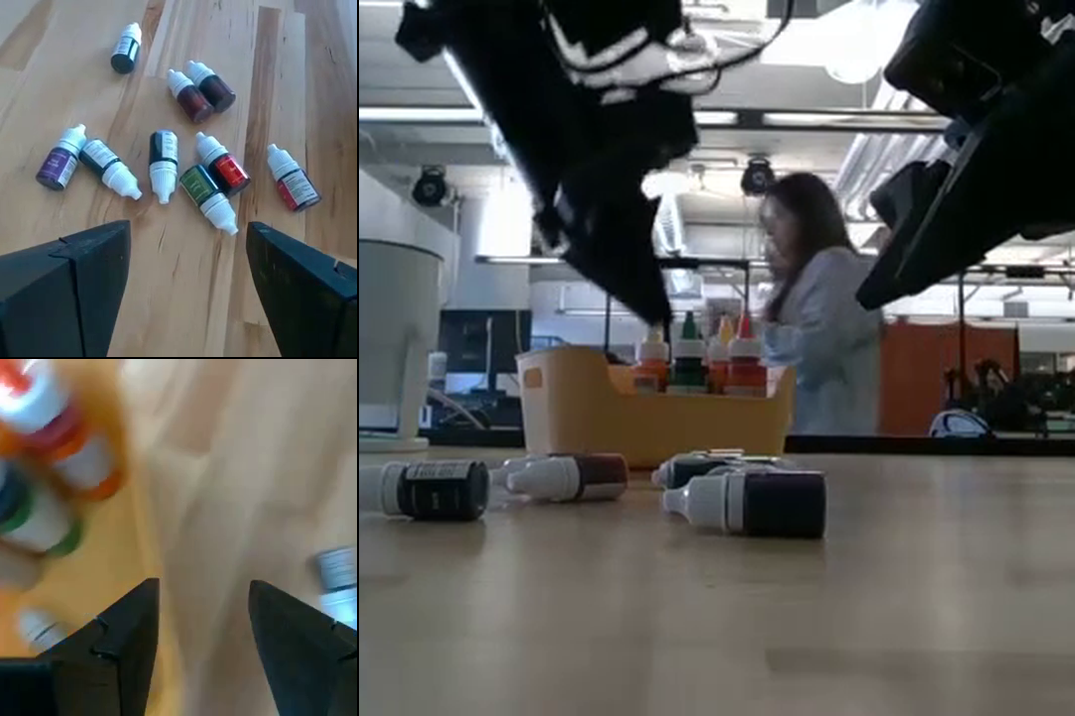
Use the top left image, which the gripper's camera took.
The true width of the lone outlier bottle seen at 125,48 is 2.0 centimetres.
